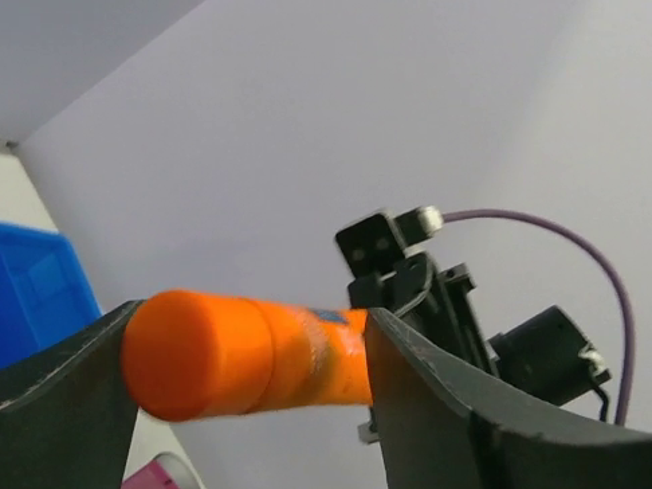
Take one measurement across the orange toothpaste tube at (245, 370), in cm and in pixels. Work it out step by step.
True span ≈ 2.7 cm
Opposite edges: (240, 298), (248, 413)
Span in pixels = √((248 − 240)² + (413 − 298)²) = 115 px
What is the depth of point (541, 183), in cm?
68.3
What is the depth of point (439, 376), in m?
0.091
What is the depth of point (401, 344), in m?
0.110
